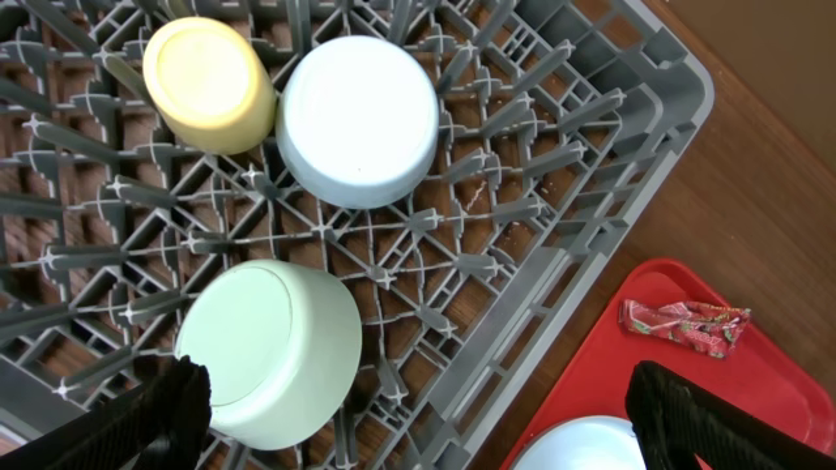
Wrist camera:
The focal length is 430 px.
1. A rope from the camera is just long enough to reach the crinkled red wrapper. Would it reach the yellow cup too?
yes
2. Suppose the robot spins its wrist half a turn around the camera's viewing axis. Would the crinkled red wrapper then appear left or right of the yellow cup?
left
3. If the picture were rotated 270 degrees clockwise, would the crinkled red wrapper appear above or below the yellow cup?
above
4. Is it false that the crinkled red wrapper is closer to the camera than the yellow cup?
yes
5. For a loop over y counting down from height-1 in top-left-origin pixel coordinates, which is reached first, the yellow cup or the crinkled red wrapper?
the crinkled red wrapper
